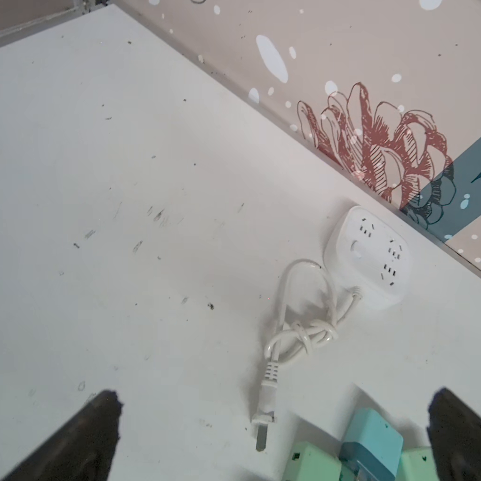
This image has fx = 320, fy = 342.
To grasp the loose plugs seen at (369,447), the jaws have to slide right.
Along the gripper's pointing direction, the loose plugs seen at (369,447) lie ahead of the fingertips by 93 millimetres.
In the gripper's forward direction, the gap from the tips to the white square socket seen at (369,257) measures 241 millimetres.
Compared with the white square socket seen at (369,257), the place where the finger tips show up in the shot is lower.
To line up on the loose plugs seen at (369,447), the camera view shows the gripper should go down.
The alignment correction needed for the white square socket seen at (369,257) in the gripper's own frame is 114 millimetres right and 104 millimetres down.
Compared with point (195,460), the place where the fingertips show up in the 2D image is higher.
